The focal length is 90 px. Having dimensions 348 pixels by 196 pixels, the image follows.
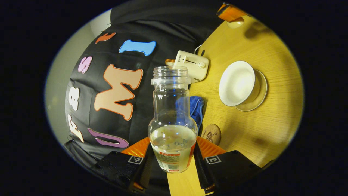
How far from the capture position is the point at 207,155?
2.82 inches

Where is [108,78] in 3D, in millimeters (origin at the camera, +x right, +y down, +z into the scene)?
(-444, -165, 449)

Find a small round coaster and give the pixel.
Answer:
(211, 134)

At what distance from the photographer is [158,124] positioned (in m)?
0.086

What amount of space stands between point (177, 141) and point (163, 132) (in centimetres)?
1.9

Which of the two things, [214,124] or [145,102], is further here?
[145,102]

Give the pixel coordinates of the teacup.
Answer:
(237, 82)

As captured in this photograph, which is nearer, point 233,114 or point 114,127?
point 233,114

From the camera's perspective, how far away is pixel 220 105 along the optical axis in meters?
0.220

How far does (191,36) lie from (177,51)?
0.203 m

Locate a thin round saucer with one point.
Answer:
(259, 93)

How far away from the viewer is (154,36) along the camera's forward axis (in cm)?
47.9

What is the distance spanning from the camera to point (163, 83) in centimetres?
7.7

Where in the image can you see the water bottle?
(171, 114)

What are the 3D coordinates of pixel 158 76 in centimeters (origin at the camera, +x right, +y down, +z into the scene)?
(-1.4, -2.5, 7.8)

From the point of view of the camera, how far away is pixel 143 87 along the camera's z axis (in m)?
0.496

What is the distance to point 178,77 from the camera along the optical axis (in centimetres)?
7.7

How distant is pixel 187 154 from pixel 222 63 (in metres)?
0.303

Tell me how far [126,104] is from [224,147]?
532 millimetres

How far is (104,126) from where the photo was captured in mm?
453

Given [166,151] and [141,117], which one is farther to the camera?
[141,117]
